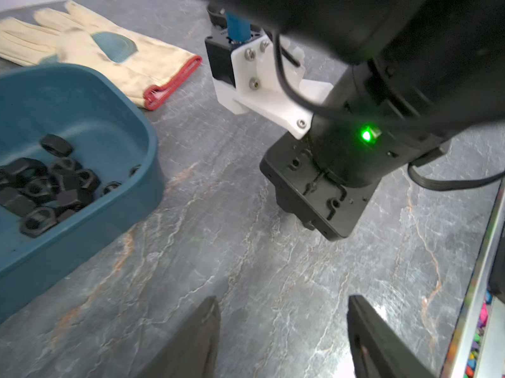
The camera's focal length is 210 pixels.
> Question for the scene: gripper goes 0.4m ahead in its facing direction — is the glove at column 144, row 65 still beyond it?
No.
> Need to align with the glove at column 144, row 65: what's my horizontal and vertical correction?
Left 0.193m, then up 0.096m.
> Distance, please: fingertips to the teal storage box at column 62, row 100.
0.276m.
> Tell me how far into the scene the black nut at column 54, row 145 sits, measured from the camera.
0.208m.
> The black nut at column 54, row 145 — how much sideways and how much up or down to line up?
Left 0.222m, then up 0.028m.
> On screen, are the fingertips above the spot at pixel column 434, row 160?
No.
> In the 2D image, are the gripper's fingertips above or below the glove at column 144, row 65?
Below.
